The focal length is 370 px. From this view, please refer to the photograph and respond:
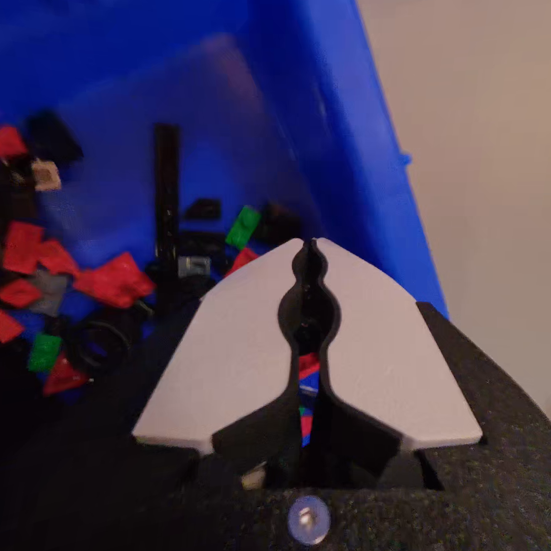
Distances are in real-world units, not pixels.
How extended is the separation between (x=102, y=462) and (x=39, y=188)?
93 millimetres

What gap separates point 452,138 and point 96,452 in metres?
0.166

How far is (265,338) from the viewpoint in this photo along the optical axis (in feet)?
0.280

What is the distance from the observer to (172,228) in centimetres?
13.9

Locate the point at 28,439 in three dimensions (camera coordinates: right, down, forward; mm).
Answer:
(-80, 54, 132)

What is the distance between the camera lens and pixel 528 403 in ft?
0.217

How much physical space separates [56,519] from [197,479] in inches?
0.77

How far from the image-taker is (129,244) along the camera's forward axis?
0.465ft

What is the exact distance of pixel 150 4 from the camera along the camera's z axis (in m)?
0.086

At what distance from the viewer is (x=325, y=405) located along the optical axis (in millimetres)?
74

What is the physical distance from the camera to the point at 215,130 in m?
0.133

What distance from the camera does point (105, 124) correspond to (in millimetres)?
127

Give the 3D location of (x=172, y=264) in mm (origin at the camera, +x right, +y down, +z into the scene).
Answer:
(-37, -4, 143)

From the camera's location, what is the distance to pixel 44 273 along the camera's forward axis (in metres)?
0.137

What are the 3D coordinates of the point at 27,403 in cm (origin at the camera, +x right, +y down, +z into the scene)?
(-8.5, 4.5, 14.0)
